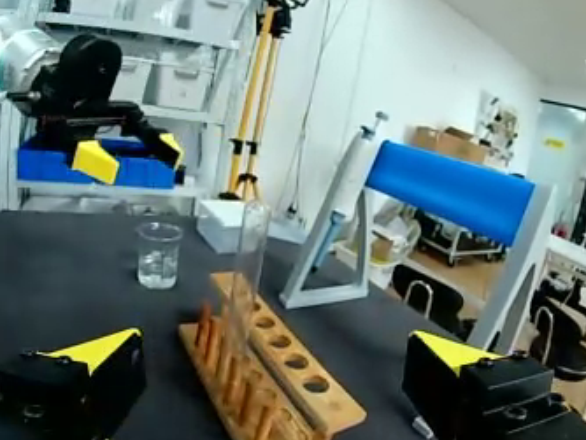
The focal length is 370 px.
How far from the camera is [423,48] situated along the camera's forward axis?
3.244 metres

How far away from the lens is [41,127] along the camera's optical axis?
0.899 ft

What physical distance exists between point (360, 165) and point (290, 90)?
2383 millimetres

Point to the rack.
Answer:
[271,384]

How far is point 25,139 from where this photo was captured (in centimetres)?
172.8

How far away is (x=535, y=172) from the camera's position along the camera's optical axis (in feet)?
16.612

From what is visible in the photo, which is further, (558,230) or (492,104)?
(558,230)

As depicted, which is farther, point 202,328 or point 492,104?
point 492,104

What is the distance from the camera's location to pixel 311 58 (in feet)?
8.725

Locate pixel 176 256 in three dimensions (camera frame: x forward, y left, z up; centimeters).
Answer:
(51.9, 16.9, -5.4)

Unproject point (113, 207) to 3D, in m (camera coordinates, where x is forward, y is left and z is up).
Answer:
(2.073, 1.095, 0.069)

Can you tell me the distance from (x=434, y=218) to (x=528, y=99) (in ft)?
10.552

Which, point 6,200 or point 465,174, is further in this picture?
point 6,200

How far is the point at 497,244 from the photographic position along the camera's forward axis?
3590 millimetres

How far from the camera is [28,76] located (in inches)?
12.58

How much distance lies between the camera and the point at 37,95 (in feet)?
1.030

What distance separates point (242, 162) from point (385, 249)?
111.9 cm

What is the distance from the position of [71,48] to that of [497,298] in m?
0.480
